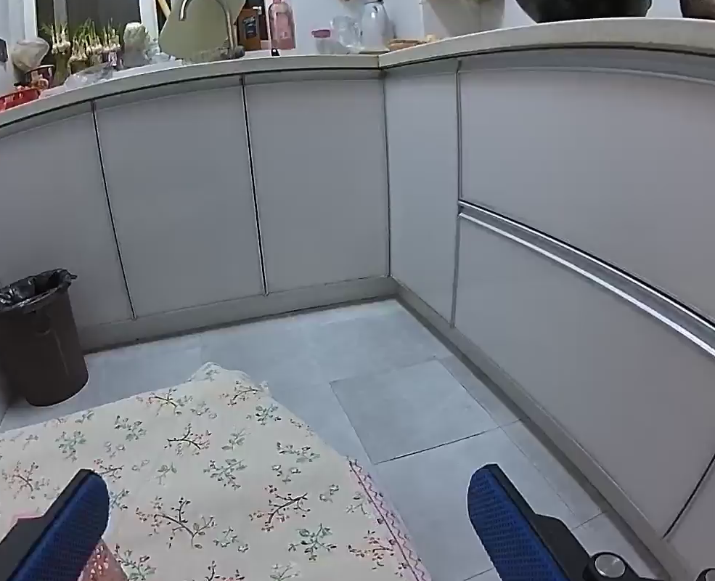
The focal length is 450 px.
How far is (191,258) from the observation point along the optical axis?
3.939 ft

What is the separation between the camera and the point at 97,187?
1029mm

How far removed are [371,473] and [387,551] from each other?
45.0 centimetres

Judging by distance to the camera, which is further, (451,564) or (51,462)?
(451,564)

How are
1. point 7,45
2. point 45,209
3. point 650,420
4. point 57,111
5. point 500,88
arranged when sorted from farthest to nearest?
point 7,45 → point 45,209 → point 57,111 → point 500,88 → point 650,420

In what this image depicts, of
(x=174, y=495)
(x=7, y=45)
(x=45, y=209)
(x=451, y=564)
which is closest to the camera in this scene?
(x=174, y=495)

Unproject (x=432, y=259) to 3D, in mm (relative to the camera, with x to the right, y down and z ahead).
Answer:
(197, -83, 1170)

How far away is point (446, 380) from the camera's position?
105.7cm

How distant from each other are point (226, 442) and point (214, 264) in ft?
2.757

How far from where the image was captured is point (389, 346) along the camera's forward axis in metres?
1.213

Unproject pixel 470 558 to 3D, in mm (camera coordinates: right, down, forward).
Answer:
(193, 410, 598)

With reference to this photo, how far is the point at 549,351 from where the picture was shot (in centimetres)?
78.0

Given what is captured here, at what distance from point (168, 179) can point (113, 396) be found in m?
0.591

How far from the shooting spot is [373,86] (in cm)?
120.5

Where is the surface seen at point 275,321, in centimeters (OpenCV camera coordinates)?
(-25.1, 9.4, 135.7)

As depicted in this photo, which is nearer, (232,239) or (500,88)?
(500,88)

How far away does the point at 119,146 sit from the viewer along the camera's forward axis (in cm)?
101.6

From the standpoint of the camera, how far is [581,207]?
650 mm

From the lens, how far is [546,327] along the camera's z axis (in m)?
0.781

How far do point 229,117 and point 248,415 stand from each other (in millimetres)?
869

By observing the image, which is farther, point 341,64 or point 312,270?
point 312,270

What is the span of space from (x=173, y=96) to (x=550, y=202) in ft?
3.040

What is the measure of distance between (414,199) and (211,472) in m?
0.947
